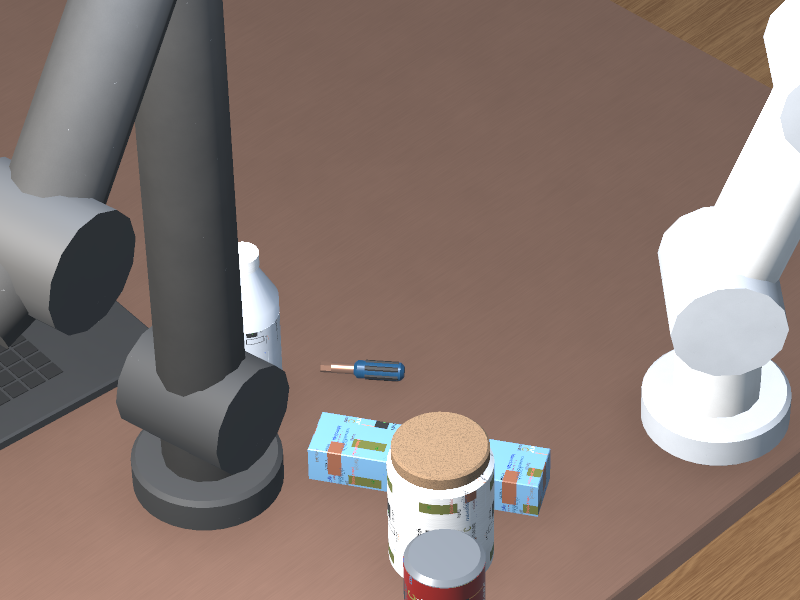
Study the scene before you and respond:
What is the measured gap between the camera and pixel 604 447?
10.369 ft

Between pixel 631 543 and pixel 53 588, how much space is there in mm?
490

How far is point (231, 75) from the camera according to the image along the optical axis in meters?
3.568

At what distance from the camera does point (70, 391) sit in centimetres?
320.6

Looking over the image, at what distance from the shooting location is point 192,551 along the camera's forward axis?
307.1cm

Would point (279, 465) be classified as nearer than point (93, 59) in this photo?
No

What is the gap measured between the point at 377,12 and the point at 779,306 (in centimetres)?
75.9

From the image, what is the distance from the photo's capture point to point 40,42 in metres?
3.613

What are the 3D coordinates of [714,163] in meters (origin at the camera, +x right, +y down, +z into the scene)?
(0.300, -0.130, 3.454)

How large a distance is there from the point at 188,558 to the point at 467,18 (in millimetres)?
798

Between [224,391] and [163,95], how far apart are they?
31.0 cm

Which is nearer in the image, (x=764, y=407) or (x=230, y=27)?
(x=764, y=407)

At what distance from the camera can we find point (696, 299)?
302.3 centimetres

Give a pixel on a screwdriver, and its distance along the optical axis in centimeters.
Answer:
[367,369], 321.8 centimeters

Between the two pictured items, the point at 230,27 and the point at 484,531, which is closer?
the point at 484,531

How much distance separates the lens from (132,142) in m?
3.491

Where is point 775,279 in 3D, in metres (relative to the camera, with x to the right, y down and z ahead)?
(0.316, -0.017, 3.048)

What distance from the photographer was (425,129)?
350.0 cm
